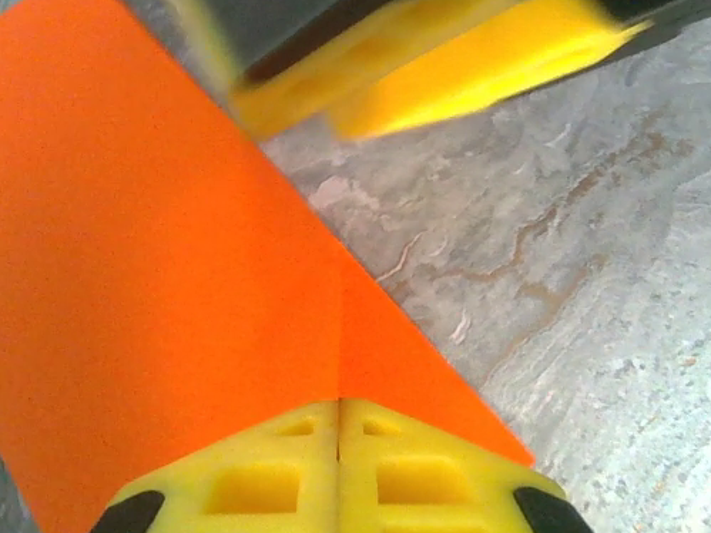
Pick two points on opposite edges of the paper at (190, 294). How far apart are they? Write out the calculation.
True size ~ 10.0 cm
Opposite edges: (4, 460), (299, 198)
Size in the image = sqrt((299 - 4)**2 + (460 - 198)**2) = 395 px
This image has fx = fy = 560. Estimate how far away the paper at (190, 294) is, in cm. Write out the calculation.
Distance = focal length * true size / size in the image = 560 * 10.0 / 395 = 14.2 cm
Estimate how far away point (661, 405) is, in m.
0.127
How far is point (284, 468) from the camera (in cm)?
7.0
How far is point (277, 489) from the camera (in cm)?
7.1
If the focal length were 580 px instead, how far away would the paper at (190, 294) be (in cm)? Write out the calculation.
Distance = focal length * true size / size in the image = 580 * 10.0 / 395 = 14.7 cm
